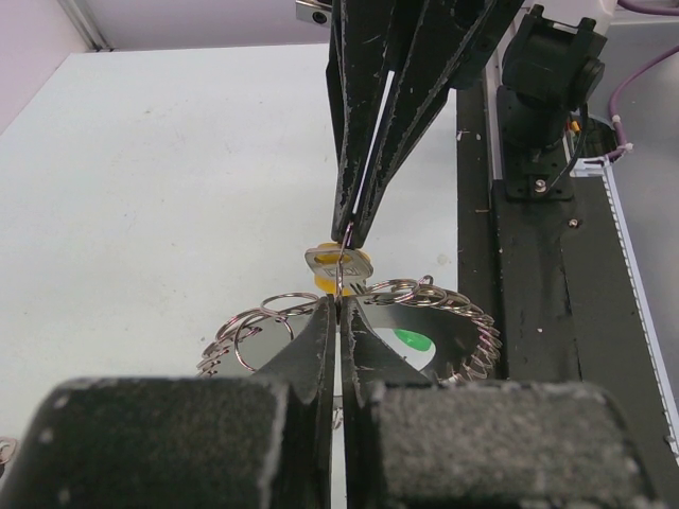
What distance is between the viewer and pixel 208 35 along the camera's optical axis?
30.25 inches

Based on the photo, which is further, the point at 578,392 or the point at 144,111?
the point at 144,111

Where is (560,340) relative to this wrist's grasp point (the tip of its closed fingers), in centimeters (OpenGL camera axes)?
(19.7, -5.7, -21.9)

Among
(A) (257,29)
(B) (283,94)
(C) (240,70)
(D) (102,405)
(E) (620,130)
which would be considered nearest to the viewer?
(D) (102,405)

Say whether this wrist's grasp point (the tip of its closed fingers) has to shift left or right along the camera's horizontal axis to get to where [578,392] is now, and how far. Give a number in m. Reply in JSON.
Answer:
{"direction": "right", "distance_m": 0.022}

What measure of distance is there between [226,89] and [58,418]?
689 millimetres

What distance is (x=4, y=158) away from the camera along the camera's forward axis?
0.616 m

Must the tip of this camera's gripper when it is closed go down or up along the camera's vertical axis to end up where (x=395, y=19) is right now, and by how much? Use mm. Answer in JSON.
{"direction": "up", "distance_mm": 85}

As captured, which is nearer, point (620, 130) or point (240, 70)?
point (620, 130)

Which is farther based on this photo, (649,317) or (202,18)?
(202,18)

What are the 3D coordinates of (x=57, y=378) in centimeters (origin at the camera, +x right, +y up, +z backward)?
(-28.8, -12.1, -41.4)

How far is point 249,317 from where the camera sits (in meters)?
0.162

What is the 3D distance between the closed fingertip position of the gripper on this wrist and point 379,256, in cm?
29.9

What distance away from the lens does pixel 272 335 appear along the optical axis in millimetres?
166

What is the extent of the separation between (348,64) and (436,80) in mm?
27

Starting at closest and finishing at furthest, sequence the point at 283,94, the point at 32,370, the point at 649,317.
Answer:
the point at 649,317
the point at 32,370
the point at 283,94

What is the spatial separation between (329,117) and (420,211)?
0.210m

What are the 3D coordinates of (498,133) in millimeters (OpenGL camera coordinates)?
(193, 155, -514)

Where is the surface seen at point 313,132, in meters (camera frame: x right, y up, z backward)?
(-0.041, 0.172, -0.566)

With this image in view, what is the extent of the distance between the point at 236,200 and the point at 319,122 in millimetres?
166

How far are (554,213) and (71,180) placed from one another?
0.621 meters

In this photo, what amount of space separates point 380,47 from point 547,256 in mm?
361

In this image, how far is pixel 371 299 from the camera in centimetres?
16.5

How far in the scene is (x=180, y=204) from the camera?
523 millimetres

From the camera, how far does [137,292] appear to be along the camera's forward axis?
1.506 ft

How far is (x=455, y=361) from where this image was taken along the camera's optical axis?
7.94 inches

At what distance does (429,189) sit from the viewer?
48.7 centimetres
